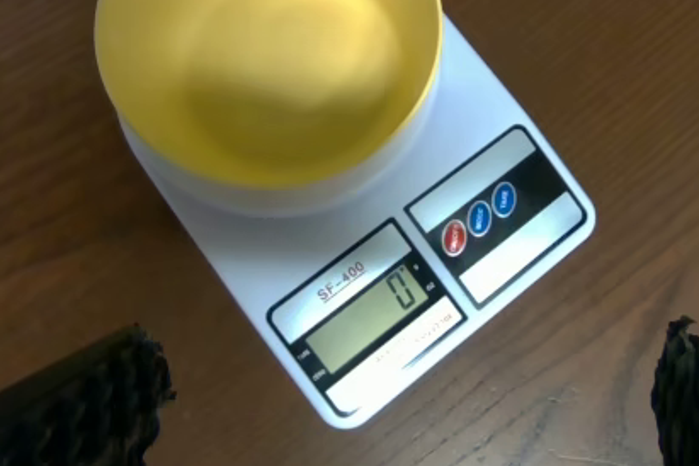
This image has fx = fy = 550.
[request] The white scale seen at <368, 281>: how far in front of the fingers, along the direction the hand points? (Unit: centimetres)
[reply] 12 cm
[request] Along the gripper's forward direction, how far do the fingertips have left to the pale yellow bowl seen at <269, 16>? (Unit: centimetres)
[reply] 17 cm
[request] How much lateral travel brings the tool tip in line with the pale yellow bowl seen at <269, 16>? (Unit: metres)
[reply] Left: 0.06 m
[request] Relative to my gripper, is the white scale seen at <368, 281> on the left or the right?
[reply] Left
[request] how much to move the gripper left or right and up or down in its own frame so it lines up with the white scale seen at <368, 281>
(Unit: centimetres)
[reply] Left: 2 cm, then down: 7 cm
